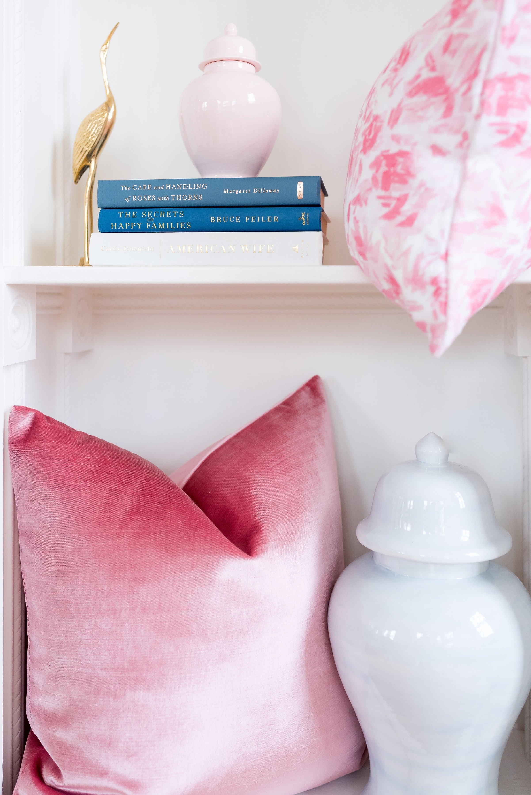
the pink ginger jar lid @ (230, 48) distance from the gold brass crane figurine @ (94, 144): 0.181 metres
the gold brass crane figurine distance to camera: 0.858 metres
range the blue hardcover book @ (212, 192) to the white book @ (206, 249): 0.058 metres
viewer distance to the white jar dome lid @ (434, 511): 0.746 metres
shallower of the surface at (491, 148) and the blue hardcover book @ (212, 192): the surface at (491, 148)
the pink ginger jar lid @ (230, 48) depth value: 0.816 metres
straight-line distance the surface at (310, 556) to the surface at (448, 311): 0.309 metres
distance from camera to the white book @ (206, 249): 0.788 metres
